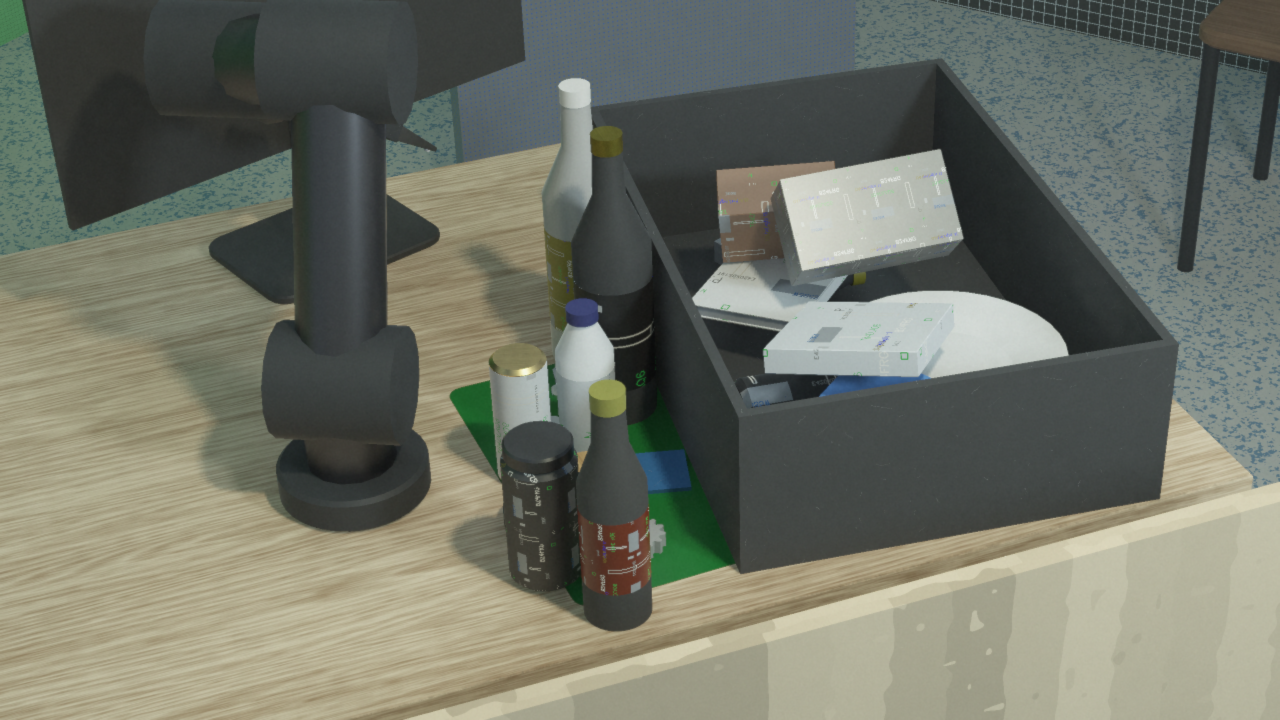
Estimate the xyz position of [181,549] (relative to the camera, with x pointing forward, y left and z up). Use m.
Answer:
(1.988, 0.418, -0.173)

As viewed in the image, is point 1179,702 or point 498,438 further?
point 498,438

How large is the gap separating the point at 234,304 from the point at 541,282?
0.330 m

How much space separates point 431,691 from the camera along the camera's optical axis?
1817 mm

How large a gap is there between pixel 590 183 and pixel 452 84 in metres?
0.411

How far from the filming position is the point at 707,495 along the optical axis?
2.020 m

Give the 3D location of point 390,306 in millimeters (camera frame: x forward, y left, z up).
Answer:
(2327, 266, 57)

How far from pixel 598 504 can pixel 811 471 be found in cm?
20.5

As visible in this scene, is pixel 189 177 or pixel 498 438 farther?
pixel 189 177

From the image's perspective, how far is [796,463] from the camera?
1.879 metres

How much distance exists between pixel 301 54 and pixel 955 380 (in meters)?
0.628

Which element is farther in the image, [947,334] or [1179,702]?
[947,334]

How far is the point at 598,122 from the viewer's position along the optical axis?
2.297 metres

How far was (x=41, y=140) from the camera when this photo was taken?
436.7cm

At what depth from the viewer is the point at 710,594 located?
191.0 centimetres

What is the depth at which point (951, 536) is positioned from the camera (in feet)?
6.450

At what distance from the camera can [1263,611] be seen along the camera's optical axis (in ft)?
5.314
